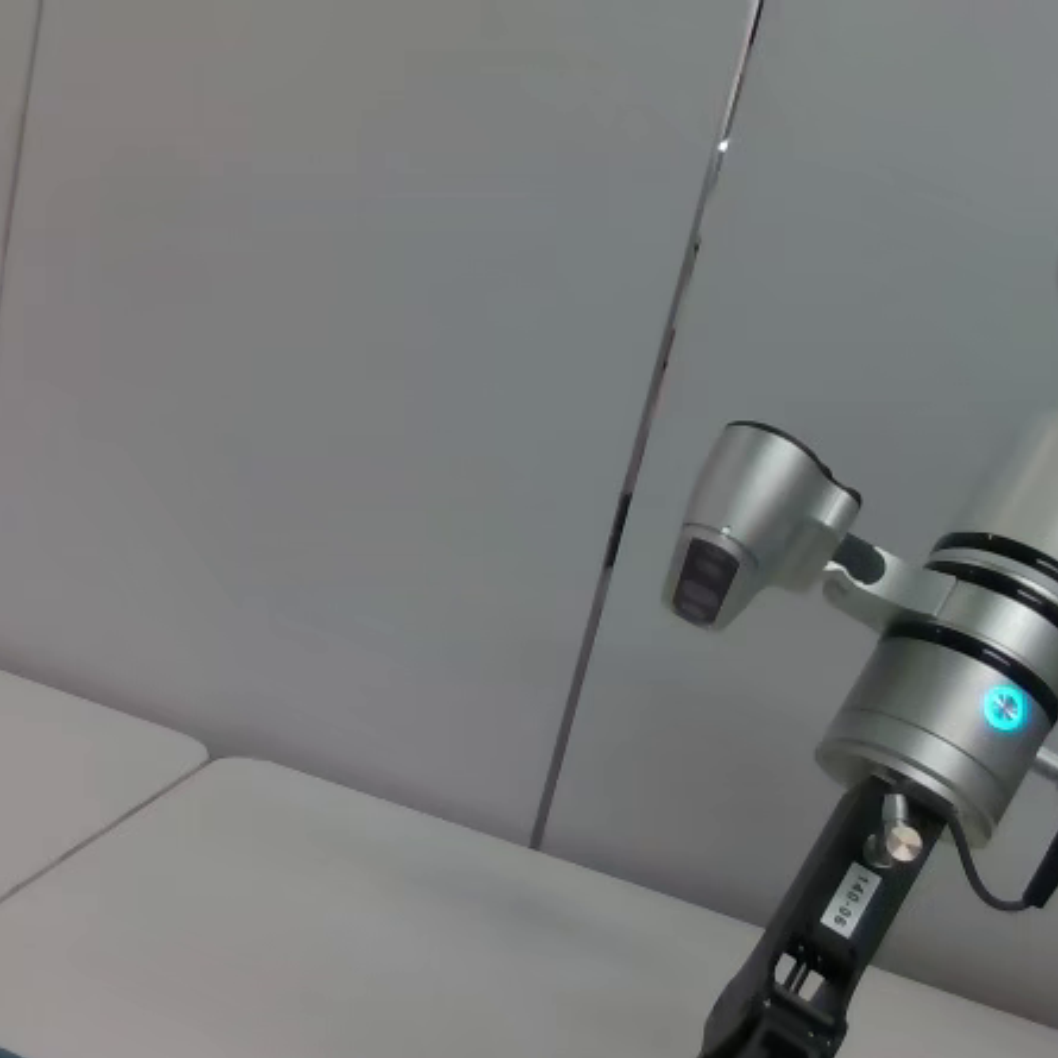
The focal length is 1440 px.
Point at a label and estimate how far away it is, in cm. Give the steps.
Position in the image: (857, 890)
Edge pixels: (834, 931), (867, 871)
Apparent span = √((867 - 834)² + (931 - 871)²) = 68 px
Real span ≈ 2.2 cm
Distance = focal length · real span / apparent span = 1440 · 2.2 / 68 = 46.6 cm
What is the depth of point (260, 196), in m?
0.801
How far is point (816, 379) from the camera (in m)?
0.737
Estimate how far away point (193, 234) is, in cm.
81.6
